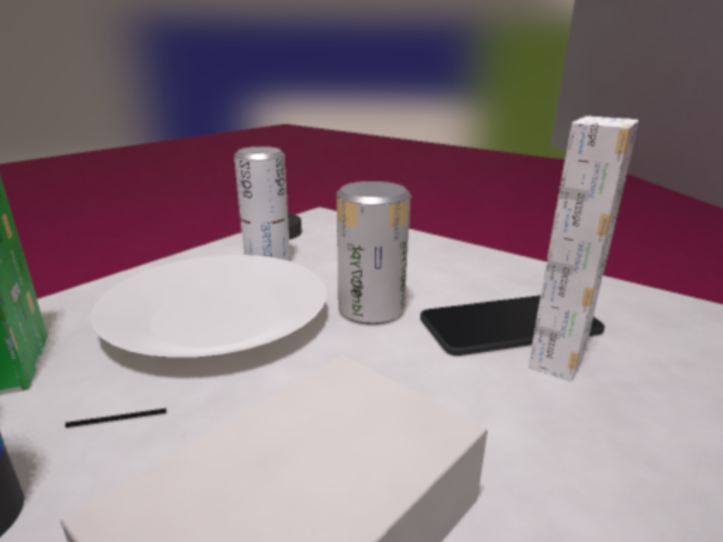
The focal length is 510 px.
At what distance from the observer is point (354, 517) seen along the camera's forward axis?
0.707 ft

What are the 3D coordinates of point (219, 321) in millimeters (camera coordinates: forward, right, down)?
(474, -132, 48)

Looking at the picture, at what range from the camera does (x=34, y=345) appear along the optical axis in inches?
16.24

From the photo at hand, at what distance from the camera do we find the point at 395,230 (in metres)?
0.444

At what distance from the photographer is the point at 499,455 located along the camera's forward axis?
1.060ft

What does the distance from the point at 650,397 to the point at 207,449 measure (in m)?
0.321

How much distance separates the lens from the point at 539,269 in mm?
605

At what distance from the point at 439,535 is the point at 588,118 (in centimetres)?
28.4

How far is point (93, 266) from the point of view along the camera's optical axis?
223.7cm

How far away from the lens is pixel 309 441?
25.8cm

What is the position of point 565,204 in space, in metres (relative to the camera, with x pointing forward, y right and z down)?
(0.357, 0.143, -0.046)

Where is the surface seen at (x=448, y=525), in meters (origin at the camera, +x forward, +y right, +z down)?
(0.265, 0.047, 0.136)

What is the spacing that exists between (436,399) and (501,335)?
4.10 inches

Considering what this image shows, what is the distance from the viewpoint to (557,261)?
37.3cm

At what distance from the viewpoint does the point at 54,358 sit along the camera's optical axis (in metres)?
0.423
